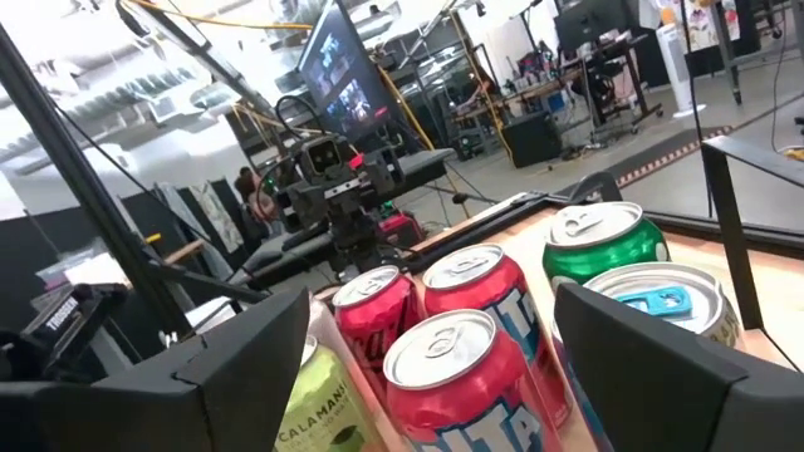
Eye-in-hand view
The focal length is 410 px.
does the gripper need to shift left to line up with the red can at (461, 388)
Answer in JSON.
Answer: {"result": false}
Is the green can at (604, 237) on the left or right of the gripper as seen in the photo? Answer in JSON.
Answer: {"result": "right"}
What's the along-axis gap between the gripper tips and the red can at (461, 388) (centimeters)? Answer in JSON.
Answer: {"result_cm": 3.1}
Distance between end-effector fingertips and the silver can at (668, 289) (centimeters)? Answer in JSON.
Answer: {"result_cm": 10.8}
